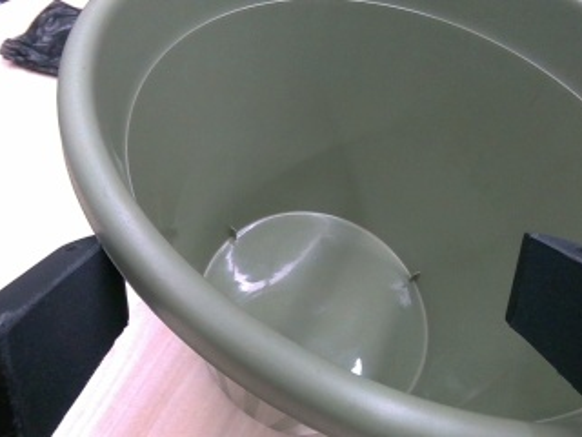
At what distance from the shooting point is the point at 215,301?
0.069 metres

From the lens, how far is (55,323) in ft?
0.210

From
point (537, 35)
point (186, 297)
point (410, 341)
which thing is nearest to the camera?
point (186, 297)

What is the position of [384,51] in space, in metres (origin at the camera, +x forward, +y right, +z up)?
(0.201, 0.047, 0.085)

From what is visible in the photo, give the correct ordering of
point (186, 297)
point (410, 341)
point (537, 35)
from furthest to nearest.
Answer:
point (410, 341) > point (537, 35) > point (186, 297)

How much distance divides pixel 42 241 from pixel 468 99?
0.968 ft

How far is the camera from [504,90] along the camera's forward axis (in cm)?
19.4

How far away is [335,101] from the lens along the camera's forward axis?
0.695 feet

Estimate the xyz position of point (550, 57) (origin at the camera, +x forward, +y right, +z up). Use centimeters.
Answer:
(18.2, 11.8, 7.4)

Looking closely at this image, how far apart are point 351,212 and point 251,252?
0.213 ft

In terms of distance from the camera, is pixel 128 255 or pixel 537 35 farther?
pixel 537 35

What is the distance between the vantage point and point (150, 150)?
6.00 inches

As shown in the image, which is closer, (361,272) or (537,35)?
(537,35)

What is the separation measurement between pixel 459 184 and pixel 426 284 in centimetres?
5.8

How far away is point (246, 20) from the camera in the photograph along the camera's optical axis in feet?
0.586

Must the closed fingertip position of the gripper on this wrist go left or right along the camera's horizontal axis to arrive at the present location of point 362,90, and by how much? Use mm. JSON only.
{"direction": "right", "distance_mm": 31}

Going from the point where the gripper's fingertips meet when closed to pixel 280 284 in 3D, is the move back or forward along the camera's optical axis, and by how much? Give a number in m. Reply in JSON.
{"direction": "forward", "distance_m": 0.103}

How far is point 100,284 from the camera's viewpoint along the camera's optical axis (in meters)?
0.077

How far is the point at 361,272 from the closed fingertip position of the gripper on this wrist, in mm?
120

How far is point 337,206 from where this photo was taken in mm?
238

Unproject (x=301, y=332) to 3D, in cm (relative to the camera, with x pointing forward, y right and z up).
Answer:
(20.7, 0.5, -6.0)

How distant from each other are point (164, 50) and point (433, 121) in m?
0.139

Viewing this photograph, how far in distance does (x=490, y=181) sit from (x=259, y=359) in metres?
0.182

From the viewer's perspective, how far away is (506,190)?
200 mm

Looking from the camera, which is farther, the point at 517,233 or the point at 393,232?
the point at 393,232

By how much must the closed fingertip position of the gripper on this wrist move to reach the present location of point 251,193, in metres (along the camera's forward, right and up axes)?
(0.107, -0.029, 0.021)

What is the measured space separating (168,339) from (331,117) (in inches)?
6.87
